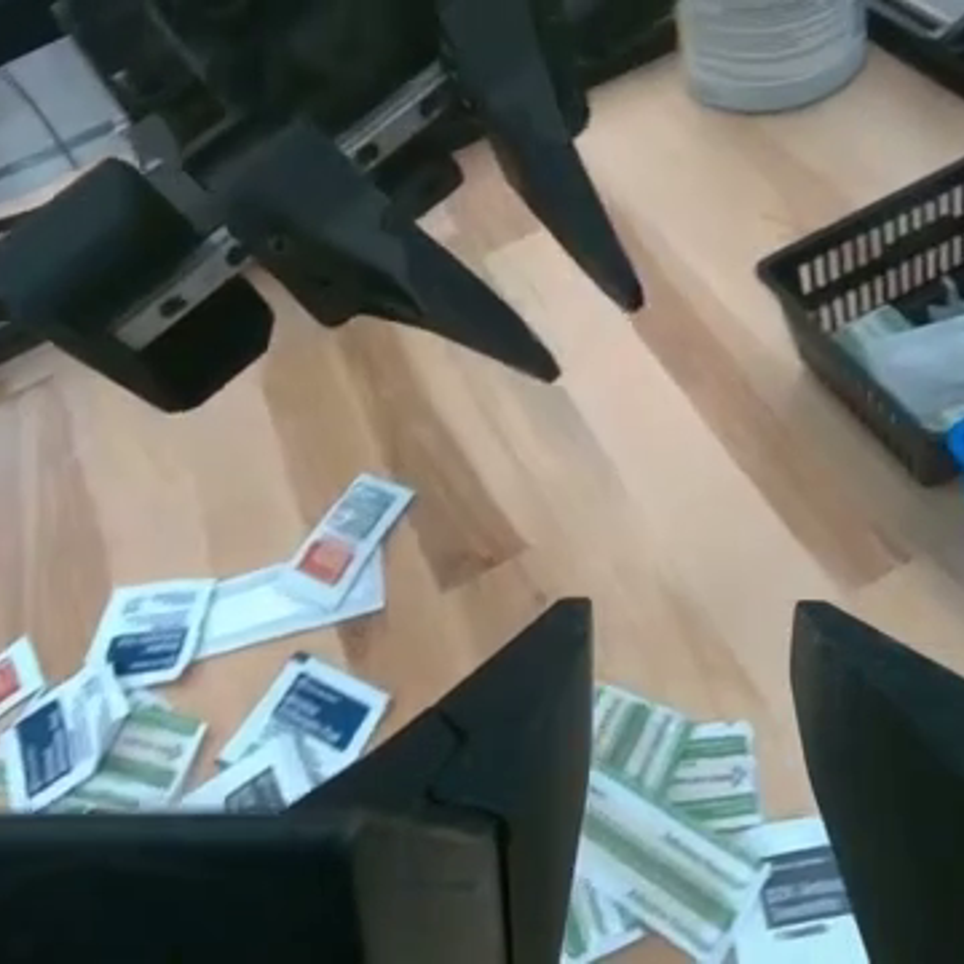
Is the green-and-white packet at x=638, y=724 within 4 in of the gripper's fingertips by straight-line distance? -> No
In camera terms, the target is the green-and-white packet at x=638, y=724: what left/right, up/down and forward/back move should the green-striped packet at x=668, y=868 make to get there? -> 0.3 in left, 1.5 in up and 1.2 in forward
